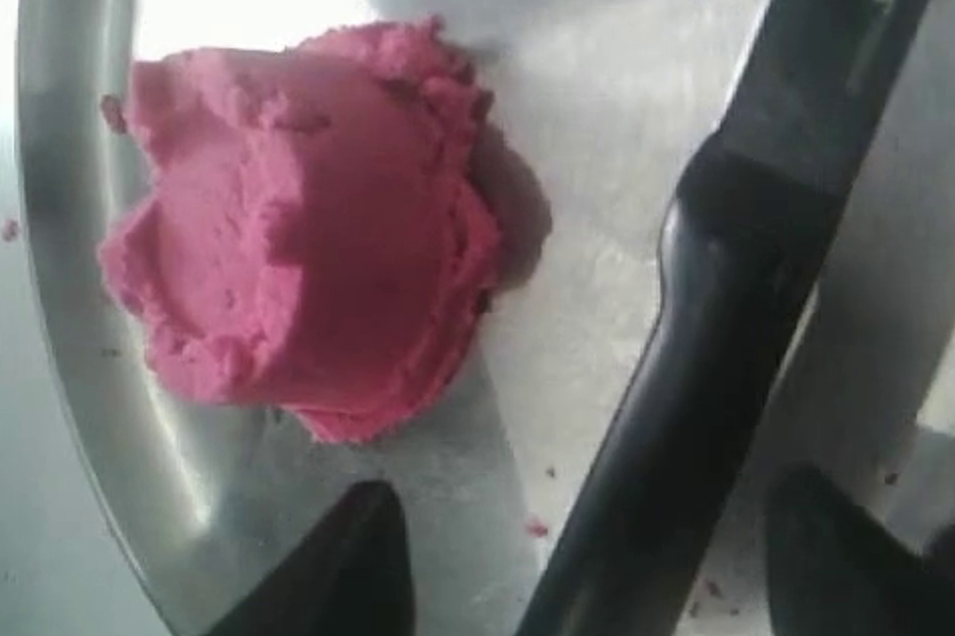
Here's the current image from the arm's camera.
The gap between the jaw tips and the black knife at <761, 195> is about 0.05 m.
